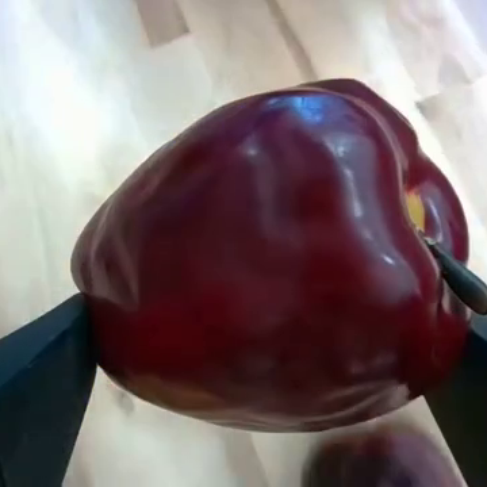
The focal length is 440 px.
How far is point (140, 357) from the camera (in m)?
0.084
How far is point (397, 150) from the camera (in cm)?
7.6
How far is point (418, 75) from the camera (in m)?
0.227
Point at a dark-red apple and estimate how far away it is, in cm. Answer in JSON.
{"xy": [264, 257], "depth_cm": 7.1}
